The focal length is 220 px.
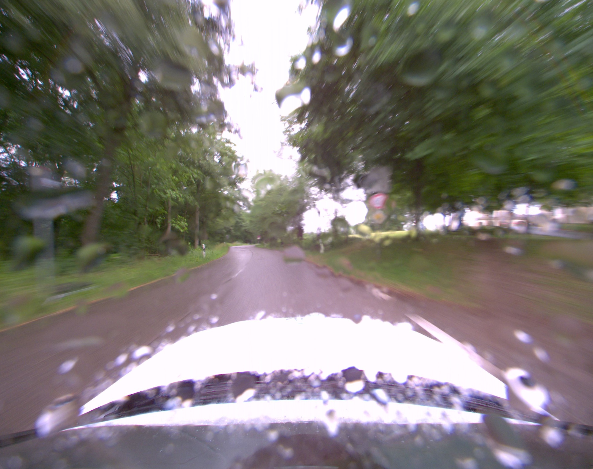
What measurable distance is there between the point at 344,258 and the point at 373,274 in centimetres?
315

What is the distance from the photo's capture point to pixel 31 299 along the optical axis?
4451 millimetres

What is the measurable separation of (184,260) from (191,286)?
5518 mm

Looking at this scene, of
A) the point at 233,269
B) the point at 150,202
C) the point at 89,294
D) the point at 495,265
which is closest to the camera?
the point at 89,294

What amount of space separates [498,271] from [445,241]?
2.96 metres

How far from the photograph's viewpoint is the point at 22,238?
29.2ft

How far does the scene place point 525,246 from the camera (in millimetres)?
6633

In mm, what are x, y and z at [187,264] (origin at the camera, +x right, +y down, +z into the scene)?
(-5605, 1528, 10998)

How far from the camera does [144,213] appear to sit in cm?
1533

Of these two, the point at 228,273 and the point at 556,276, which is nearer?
the point at 556,276

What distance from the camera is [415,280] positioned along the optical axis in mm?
6218

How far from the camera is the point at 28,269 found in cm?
546

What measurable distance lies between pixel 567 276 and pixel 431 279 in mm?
2577

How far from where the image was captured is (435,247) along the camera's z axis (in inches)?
308

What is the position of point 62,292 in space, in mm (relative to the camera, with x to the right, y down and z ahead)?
(-5310, 1308, 4952)

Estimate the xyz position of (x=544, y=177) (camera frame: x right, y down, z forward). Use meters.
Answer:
(20.62, -4.61, 18.75)

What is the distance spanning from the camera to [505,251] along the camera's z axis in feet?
21.6

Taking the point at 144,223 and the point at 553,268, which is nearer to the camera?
the point at 553,268

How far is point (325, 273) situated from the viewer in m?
8.41

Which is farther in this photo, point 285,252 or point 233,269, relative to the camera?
point 285,252

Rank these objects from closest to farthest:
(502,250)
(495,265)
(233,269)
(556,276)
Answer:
(556,276), (495,265), (502,250), (233,269)

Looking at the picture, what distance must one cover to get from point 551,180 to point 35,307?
102 feet

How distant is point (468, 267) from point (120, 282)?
1000cm
